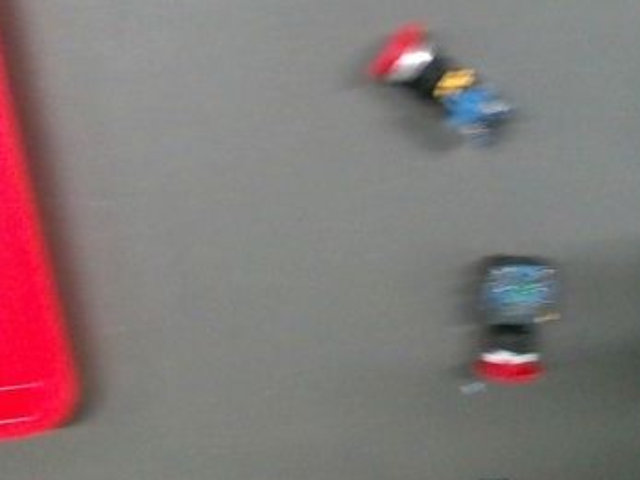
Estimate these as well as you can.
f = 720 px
Query: camera to the spot at pixel (598, 10) distance pls
Options: 43.8 cm | 65.0 cm
Result: 43.8 cm
Query: What depth would a depth sensor at the camera report for the spot at pixel (493, 473)?
Options: 50.6 cm | 24.5 cm
Result: 50.6 cm
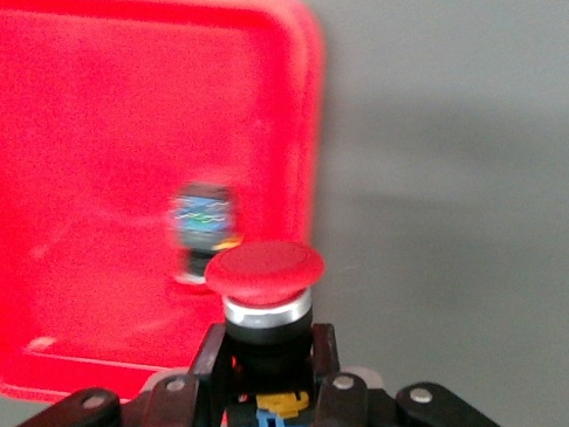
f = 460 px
Query: camera to the spot at pixel (488, 155) distance pls
Options: 13.8 cm | 20.2 cm | 29.6 cm
Result: 29.6 cm
Query: What depth would a depth sensor at the camera report for the spot at pixel (260, 126)?
Options: 19.5 cm | 30.2 cm
Result: 30.2 cm
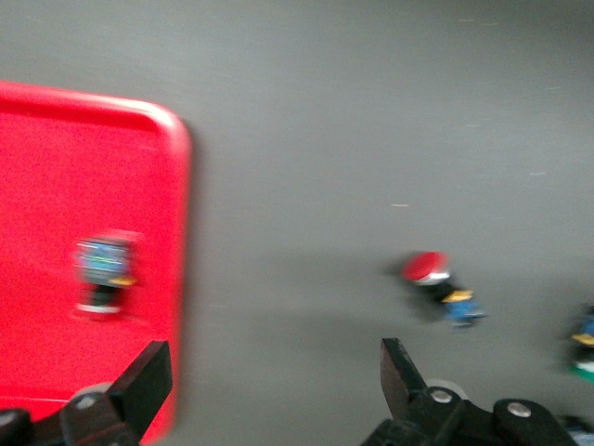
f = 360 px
Query: camera to the spot at pixel (372, 49) distance pls
Options: 33.5 cm | 56.2 cm | 19.9 cm | 11.9 cm
Result: 33.5 cm
Query: What depth would a depth sensor at the camera report for the spot at pixel (227, 280)?
Options: 36.4 cm | 20.4 cm
Result: 36.4 cm
